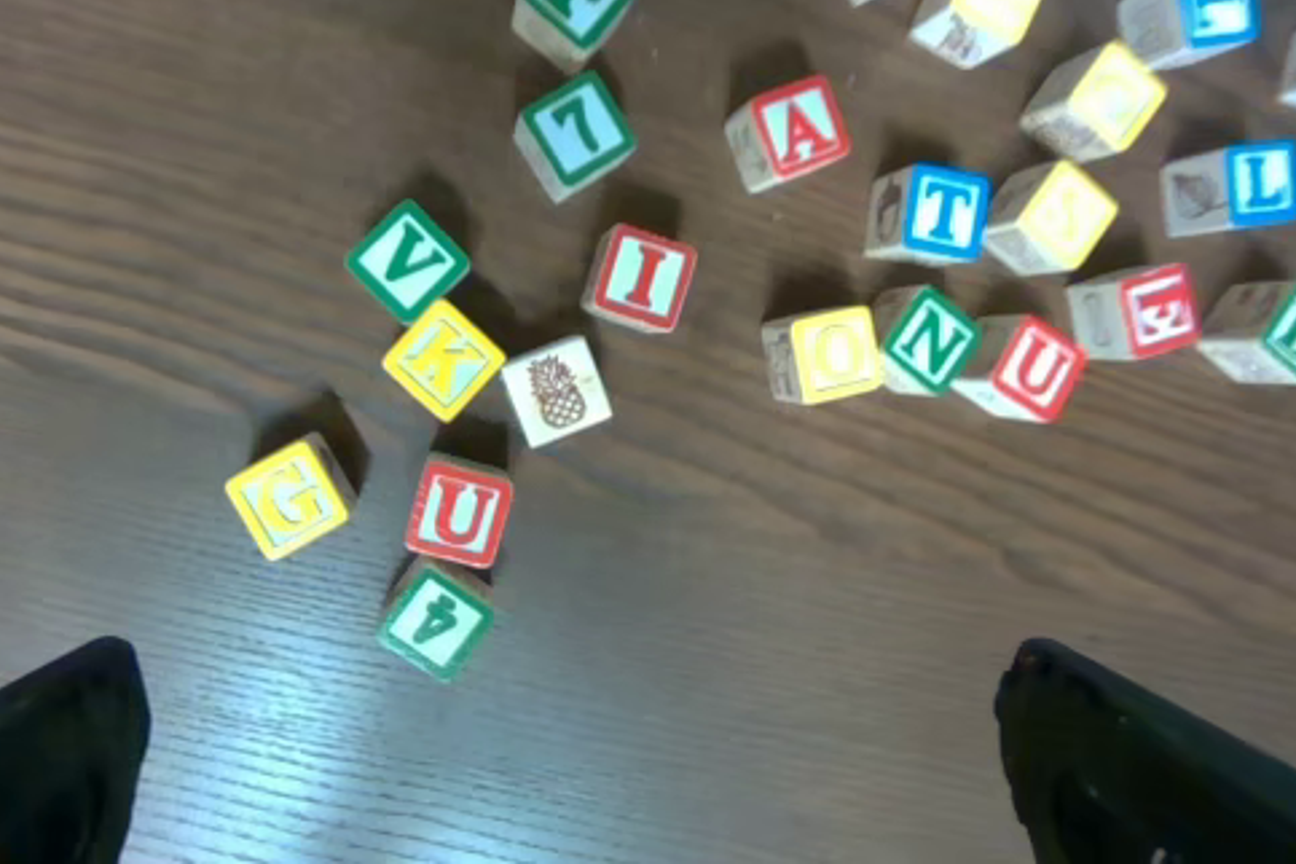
Does the yellow cube @ 822,352 measure less than 1.8 cm from side to side?
Answer: No
I want to know how far the yellow cube @ 822,352 is from the yellow-faced cube @ 441,358. Answer in cm.
Answer: 13.2 cm
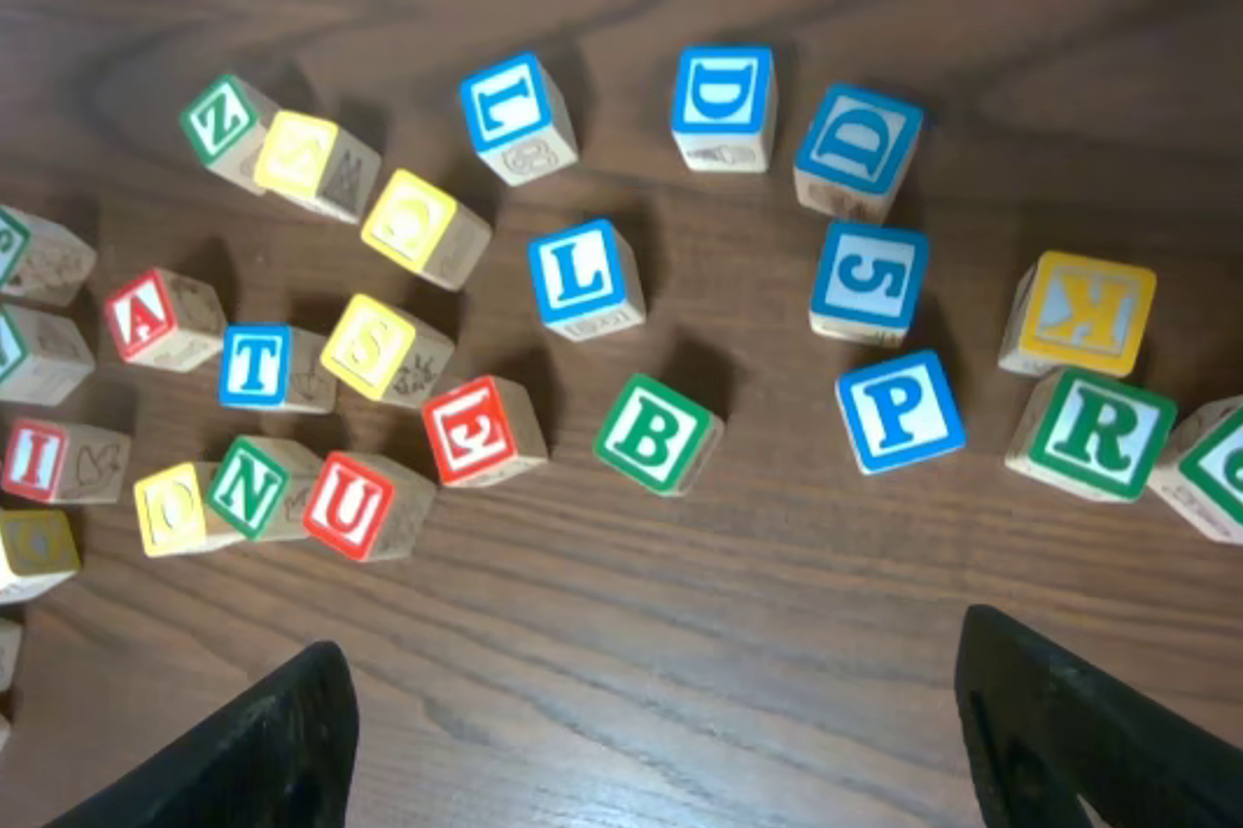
I want to know how far the yellow-faced cube @ 1076,325 is from the yellow cube @ 388,353. Answer in cm.
Answer: 21.8 cm
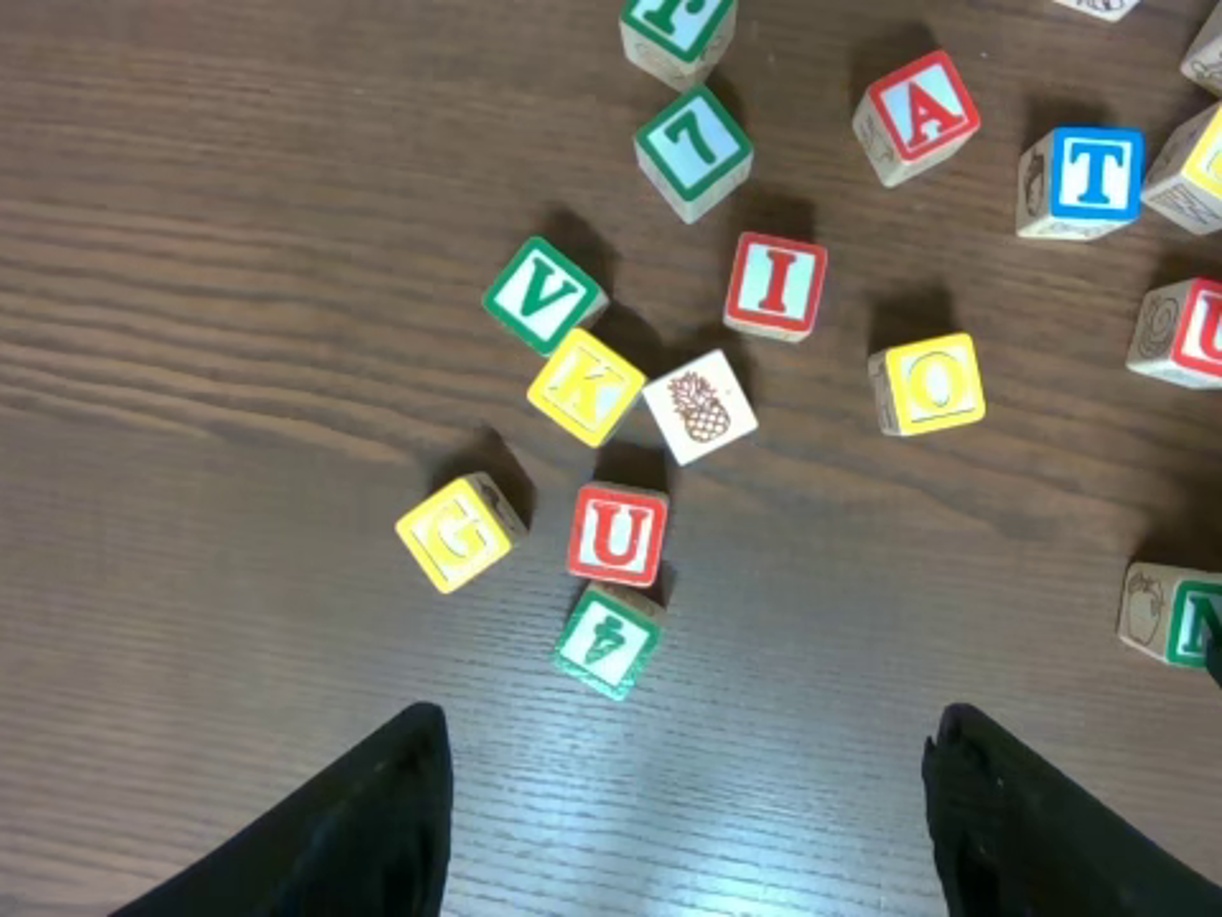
I want to know how far the pineapple-picture cube @ 703,411 is from the yellow cube @ 589,383. Answer in cm.
Answer: 4.0 cm
